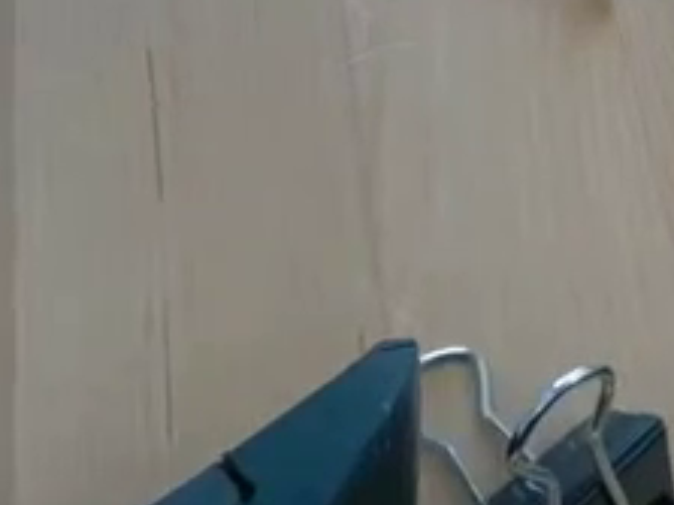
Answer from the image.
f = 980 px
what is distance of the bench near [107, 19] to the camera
5.7 in

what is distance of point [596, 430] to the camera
5.0 in

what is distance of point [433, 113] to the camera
5.9 in

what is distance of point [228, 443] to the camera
5.0 in

